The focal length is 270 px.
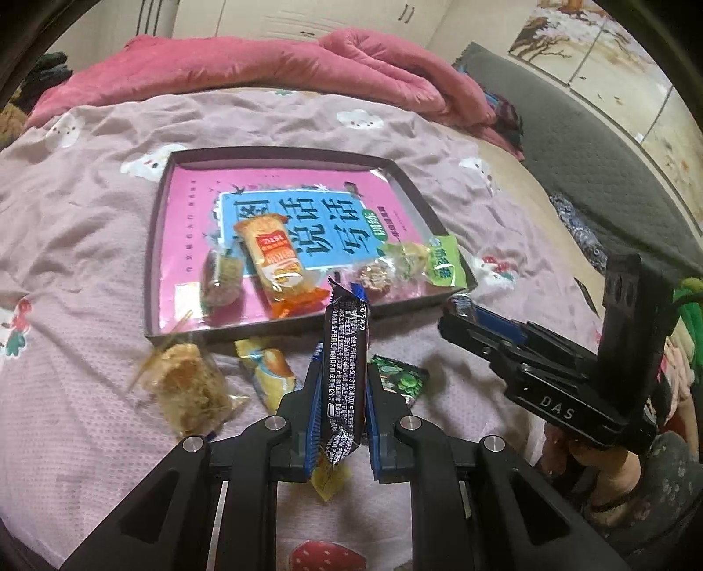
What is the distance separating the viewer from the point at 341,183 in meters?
0.33

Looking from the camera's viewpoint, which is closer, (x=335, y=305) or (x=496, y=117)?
(x=335, y=305)

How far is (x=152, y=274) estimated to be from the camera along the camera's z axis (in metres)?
0.17

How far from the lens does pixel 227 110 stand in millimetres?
330

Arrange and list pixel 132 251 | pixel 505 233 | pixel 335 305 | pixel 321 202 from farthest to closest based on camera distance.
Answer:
pixel 505 233 → pixel 321 202 → pixel 132 251 → pixel 335 305

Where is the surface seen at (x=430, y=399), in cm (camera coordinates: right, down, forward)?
(7.0, 8.2, 20.8)

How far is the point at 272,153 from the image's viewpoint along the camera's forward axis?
0.28 metres

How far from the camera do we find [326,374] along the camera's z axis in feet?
0.33

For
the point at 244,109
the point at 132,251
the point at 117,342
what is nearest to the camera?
the point at 117,342

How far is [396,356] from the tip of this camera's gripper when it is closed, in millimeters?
105

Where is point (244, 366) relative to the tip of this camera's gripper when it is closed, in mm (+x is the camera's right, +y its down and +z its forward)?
(-68, 10, 40)

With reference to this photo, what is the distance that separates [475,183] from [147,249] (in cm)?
49.5

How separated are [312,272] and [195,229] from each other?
118 mm

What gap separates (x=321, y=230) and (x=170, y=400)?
207 millimetres

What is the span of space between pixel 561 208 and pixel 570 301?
0.86 m

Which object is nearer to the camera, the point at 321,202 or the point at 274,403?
the point at 274,403

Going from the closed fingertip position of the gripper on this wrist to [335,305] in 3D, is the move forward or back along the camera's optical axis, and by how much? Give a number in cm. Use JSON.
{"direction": "back", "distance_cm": 2.3}

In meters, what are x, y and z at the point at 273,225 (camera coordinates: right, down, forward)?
(-0.061, -0.064, 0.219)

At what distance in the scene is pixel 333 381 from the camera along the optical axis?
9.8cm

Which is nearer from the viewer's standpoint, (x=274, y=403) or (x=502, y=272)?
(x=274, y=403)

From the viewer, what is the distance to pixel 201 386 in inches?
5.22

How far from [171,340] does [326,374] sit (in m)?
0.10

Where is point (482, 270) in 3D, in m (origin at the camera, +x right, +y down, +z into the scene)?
(0.187, -0.042, 0.338)

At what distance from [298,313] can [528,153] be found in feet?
5.35

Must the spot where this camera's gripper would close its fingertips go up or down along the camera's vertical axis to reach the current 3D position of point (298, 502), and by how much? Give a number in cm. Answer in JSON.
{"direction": "down", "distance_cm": 9.4}

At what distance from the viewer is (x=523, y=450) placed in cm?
20.1

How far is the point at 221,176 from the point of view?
263mm
